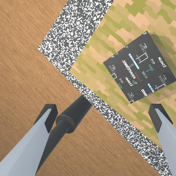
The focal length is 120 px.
The actual distance between point x=2, y=54 and the box at x=139, y=68 is close to 1.722 m.
The camera's distance to the box at x=139, y=68 comes out to 0.307 m.
The photo places point x=105, y=166 at a depth of 1.574 m.
The z-distance from the camera to point x=2, y=54 is 1.567 m.
Between point x=130, y=158 and point x=163, y=173, the one more in the foreground is point x=163, y=173.
Comparing point x=152, y=12 with point x=24, y=76, the nearer to the camera is point x=152, y=12.
A string stretched from point x=152, y=12 to point x=69, y=33 would measure 0.252 m.
Point x=69, y=33 is at a depth of 0.407 m.
